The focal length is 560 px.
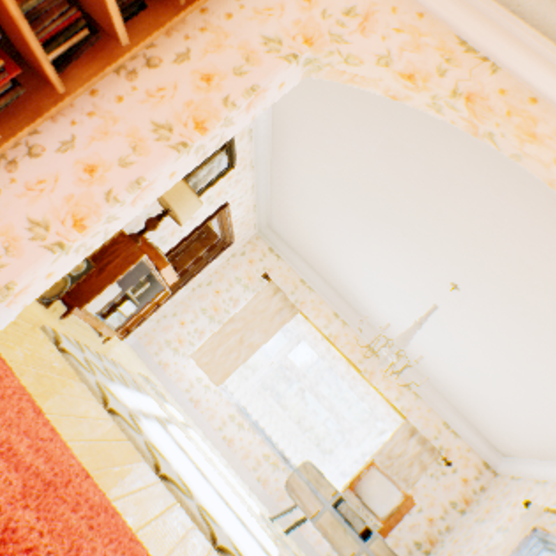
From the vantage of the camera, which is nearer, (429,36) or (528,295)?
(429,36)

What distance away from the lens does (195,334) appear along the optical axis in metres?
9.75

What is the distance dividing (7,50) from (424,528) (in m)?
8.76

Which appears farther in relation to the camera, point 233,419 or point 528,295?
point 233,419

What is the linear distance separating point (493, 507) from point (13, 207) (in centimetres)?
791

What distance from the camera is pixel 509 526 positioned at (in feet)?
24.8

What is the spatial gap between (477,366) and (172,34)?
19.0ft

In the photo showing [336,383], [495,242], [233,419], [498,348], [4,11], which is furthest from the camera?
[336,383]

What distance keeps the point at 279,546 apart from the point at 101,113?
18.6 ft

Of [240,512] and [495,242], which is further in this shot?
[240,512]

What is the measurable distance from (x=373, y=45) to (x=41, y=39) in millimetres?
1781

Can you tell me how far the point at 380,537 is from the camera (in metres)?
7.67

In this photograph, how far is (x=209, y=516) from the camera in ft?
13.7

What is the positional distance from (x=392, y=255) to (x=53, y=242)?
4.75 meters

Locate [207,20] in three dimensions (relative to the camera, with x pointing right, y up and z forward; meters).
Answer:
(-0.42, 1.52, 3.15)

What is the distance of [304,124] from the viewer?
6057mm

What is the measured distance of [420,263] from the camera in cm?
640

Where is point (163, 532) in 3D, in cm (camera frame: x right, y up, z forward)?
(-60, -128, 301)

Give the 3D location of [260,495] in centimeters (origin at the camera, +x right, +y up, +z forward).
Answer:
(-30, -331, 913)

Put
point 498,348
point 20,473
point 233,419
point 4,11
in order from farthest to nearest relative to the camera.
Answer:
point 233,419 > point 498,348 > point 4,11 > point 20,473

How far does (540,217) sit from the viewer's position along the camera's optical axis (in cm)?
422

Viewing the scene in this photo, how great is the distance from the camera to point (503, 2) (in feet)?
10.0

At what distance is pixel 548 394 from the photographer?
20.9ft
